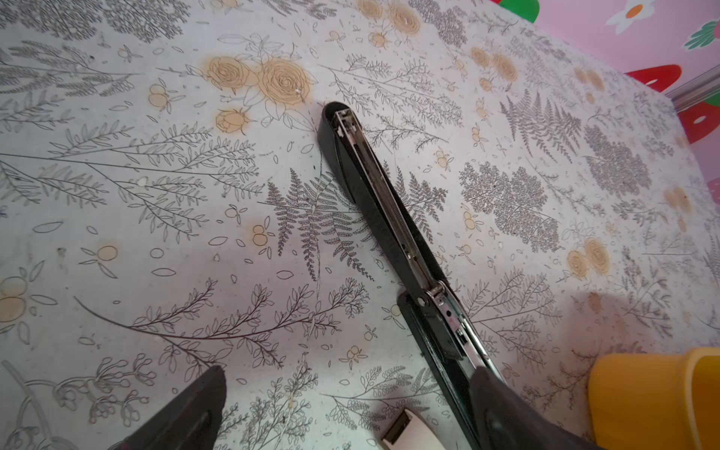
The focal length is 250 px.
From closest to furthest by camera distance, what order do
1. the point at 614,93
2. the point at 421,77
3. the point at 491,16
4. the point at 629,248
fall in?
1. the point at 421,77
2. the point at 629,248
3. the point at 491,16
4. the point at 614,93

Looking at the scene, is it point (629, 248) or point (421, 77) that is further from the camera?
point (629, 248)

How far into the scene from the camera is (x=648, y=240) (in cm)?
33.0

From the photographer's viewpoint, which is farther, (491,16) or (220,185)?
(491,16)

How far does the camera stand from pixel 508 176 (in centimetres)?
26.8

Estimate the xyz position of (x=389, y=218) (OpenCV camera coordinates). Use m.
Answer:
(0.027, -0.011, 0.171)

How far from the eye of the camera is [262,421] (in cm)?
14.1

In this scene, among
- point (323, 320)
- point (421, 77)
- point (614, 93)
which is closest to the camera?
point (323, 320)

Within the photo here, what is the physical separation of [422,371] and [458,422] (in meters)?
0.042

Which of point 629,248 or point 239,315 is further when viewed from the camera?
point 629,248

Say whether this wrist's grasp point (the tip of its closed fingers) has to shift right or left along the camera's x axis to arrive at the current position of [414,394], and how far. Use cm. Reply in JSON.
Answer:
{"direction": "right", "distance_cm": 4.5}

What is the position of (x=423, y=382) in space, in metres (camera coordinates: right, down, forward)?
(0.052, 0.097, 0.178)

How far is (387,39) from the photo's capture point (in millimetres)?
261

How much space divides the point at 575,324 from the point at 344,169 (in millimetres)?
263

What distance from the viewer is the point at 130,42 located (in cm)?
17.1

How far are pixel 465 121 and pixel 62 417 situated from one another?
35.5 centimetres

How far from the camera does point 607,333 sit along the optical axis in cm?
25.6

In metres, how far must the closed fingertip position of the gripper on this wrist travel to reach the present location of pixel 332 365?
0.072

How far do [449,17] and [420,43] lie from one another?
0.256 ft

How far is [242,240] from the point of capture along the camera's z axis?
162 mm

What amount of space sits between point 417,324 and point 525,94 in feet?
1.060

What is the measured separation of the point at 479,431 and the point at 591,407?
0.209m

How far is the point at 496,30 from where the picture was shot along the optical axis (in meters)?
0.339

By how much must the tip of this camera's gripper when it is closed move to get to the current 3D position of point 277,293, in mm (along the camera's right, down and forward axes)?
(-46, -16, 67)

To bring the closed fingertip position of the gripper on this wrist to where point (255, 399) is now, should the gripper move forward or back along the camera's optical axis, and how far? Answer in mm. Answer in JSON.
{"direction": "forward", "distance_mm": 48}

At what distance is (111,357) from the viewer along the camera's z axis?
0.127m

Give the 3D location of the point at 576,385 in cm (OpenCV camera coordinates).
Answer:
(20.4, 12.5, 22.4)
